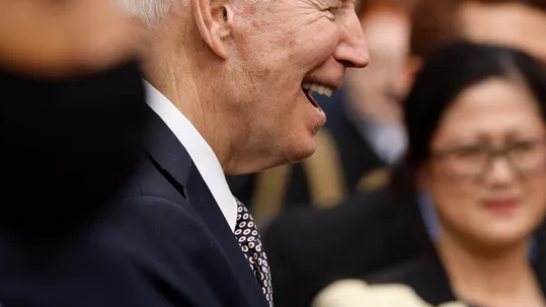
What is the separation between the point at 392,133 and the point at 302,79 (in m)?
5.59

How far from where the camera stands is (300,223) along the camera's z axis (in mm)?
4353

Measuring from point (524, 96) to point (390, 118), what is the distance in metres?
3.95

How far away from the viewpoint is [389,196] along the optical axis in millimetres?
4420

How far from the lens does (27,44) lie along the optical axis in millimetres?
1259

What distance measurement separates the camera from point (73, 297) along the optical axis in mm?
1337

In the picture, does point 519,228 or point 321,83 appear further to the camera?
point 519,228

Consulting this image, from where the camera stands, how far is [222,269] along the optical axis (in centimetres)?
234

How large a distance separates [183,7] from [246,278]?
0.64m

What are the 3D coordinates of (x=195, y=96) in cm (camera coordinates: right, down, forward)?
(-16, -12, 278)

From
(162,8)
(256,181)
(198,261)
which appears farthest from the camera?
(256,181)

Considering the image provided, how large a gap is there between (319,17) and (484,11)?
209 cm

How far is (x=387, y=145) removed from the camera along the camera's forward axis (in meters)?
8.41

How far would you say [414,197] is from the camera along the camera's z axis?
4372 millimetres

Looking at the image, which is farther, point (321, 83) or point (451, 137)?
point (451, 137)

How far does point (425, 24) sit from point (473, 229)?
0.98 meters

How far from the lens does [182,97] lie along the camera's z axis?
277 centimetres

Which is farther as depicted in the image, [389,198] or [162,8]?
[389,198]

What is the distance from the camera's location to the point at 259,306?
2.44m

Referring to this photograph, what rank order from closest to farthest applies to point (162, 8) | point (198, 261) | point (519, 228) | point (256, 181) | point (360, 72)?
point (198, 261)
point (162, 8)
point (519, 228)
point (256, 181)
point (360, 72)

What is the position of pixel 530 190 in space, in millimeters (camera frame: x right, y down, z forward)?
(839, 122, 4314)

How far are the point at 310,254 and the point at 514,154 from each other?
0.75m

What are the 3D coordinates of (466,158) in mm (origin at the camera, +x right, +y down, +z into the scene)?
(632, 16, 4339)
